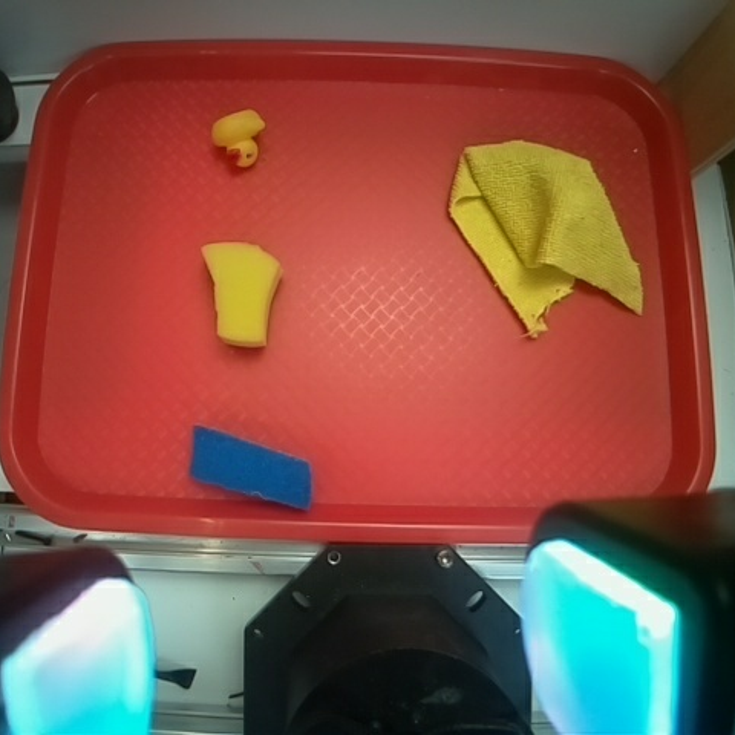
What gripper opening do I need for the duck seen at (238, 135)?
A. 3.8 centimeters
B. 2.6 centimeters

B.

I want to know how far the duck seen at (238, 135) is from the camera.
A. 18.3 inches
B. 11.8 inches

B.

